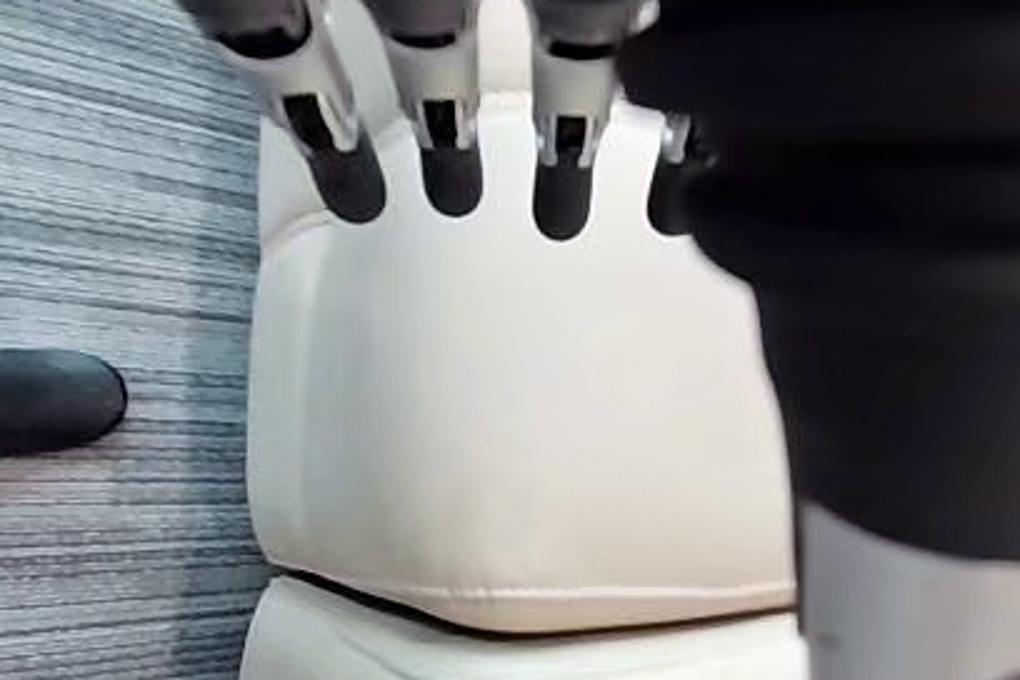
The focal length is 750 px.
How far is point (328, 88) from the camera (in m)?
0.128
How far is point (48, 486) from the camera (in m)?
0.518
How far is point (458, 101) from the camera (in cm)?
13.9
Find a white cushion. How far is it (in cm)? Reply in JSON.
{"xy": [516, 428], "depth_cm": 27.8}
